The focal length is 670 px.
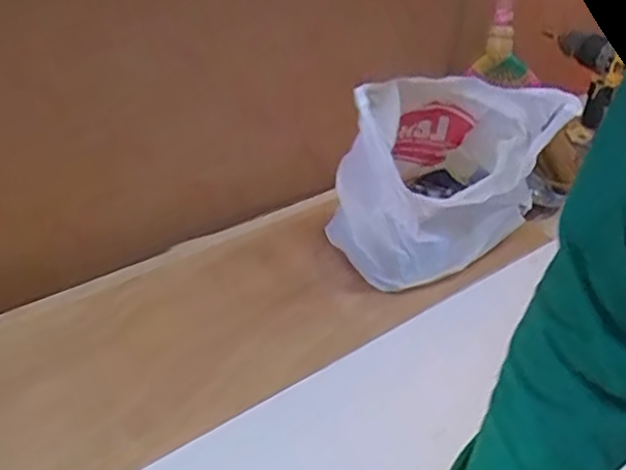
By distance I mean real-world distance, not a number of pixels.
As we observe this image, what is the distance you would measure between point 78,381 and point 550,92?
2.248 ft

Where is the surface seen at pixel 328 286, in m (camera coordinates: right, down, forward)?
(0.020, 0.067, 0.874)

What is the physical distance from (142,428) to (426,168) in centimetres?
57.8

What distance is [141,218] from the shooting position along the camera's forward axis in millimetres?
1016

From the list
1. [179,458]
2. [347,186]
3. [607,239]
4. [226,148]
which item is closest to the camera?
[607,239]

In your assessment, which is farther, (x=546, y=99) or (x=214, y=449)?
(x=546, y=99)

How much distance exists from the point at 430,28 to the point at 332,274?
529 millimetres

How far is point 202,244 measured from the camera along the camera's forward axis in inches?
36.59

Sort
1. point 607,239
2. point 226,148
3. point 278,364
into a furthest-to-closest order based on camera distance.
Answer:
point 226,148 > point 278,364 > point 607,239

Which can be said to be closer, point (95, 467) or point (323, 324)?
point (95, 467)

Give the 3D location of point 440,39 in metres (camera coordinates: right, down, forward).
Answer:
(0.229, -0.352, 1.201)

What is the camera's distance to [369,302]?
854 mm

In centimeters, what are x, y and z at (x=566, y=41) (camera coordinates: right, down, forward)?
(42.5, -32.4, 111.8)

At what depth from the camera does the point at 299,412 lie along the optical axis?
0.662 meters

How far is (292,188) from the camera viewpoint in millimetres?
1135

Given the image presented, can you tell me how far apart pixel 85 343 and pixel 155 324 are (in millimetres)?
82

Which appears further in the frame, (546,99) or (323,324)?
(546,99)

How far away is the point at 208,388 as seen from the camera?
2.374 feet

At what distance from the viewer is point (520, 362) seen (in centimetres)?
45.0

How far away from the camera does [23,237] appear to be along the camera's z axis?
2.877 feet

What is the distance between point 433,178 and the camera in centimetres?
102.4

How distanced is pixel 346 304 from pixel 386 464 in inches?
9.72

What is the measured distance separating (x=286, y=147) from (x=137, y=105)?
0.915ft
